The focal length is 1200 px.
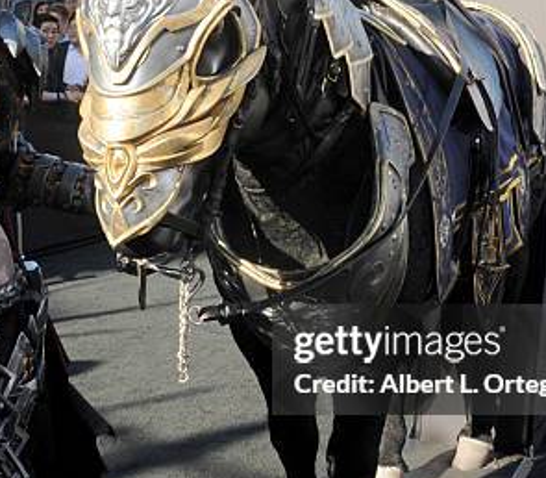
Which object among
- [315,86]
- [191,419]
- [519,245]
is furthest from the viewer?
[191,419]

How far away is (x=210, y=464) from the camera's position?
4841 mm

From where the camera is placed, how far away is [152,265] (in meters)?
2.38

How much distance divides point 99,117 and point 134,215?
0.20 metres

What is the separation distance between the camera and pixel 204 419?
539 cm

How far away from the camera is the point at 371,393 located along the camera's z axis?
3270mm

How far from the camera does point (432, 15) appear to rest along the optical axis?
3.96m

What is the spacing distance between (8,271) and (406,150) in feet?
3.35

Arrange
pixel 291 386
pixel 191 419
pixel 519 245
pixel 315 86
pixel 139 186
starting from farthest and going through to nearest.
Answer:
pixel 191 419, pixel 519 245, pixel 291 386, pixel 315 86, pixel 139 186

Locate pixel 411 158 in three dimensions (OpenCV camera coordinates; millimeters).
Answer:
(349, -204, 3067)

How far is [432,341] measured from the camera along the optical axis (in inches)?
144

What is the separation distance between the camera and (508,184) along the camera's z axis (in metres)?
4.06

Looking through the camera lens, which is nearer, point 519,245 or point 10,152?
point 10,152

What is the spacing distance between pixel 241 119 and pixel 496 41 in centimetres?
215

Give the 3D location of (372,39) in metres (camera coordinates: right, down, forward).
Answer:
(0.26, -0.52, 3.16)

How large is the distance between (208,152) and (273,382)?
1307mm

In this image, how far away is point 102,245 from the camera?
951 cm

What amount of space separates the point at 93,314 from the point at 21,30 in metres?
4.64

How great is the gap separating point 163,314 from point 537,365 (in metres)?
2.82

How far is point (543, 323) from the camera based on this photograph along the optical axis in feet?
16.6

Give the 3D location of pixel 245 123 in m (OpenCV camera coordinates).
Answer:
(-0.06, -0.24, 2.50)

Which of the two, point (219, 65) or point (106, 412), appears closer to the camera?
point (219, 65)

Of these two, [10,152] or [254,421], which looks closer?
[10,152]
